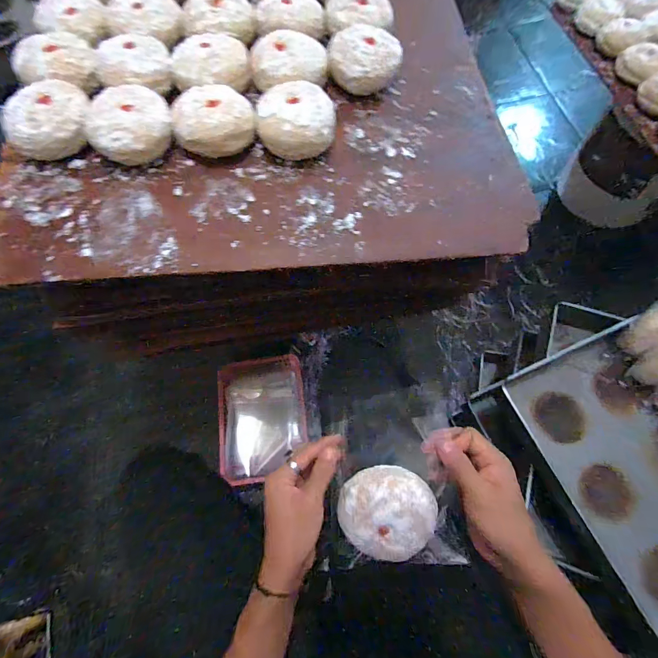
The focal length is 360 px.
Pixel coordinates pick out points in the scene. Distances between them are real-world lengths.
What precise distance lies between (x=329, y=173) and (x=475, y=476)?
342 millimetres

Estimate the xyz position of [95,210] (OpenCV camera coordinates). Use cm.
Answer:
(-24.8, -12.6, 37.7)

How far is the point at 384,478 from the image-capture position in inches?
13.17

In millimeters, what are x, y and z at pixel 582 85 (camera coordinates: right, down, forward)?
(833, -800, 1167)

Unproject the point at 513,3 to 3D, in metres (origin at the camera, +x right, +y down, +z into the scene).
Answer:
(0.809, -1.427, 1.558)

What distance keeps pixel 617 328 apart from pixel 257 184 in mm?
581

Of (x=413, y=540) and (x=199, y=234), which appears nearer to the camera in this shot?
(x=413, y=540)

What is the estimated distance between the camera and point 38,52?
1.282 ft

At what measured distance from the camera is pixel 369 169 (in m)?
0.41

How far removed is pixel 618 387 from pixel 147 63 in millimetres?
795

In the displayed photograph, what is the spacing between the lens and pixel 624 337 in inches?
22.03

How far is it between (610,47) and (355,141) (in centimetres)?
72.4

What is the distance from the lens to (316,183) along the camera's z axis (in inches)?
15.55

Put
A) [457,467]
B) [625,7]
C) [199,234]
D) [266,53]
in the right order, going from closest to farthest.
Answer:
[457,467] < [199,234] < [266,53] < [625,7]

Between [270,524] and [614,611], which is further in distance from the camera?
[614,611]

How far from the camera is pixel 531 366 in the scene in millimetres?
542

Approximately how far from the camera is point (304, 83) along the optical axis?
0.39m

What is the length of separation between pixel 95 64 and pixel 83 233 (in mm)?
208

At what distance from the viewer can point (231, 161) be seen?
1.330ft

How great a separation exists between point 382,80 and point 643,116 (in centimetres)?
63.3

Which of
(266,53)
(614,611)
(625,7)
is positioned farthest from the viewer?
(625,7)

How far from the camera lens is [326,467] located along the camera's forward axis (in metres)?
0.34

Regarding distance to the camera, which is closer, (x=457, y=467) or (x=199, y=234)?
(x=457, y=467)
